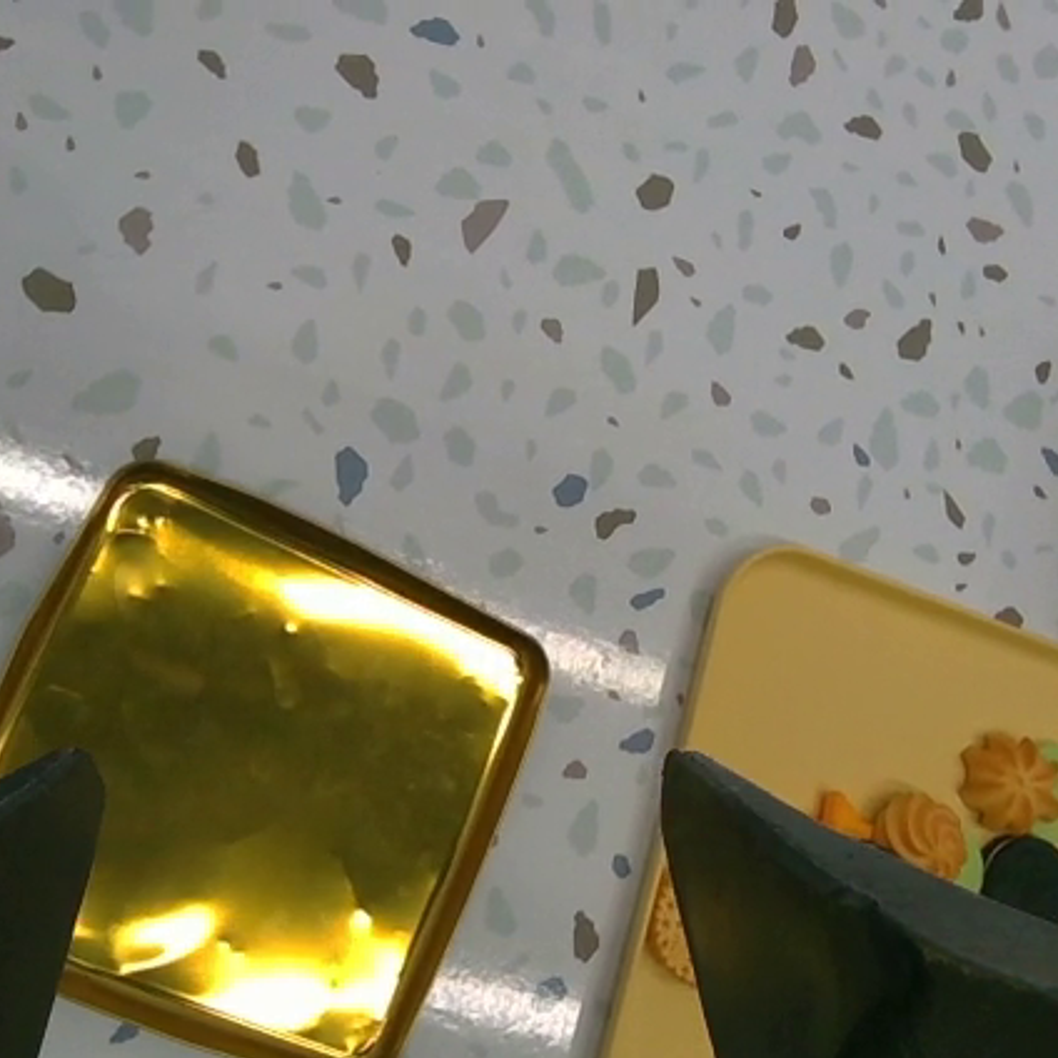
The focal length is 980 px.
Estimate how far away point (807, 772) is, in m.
0.405
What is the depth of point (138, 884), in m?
0.333
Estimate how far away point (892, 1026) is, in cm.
7.8
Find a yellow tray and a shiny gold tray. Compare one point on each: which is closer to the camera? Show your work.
Yellow tray: at (844, 679), depth ≈ 41.3 cm
Shiny gold tray: at (300, 722), depth ≈ 35.1 cm
Compare the depths: 35.1 < 41.3
Closer: shiny gold tray
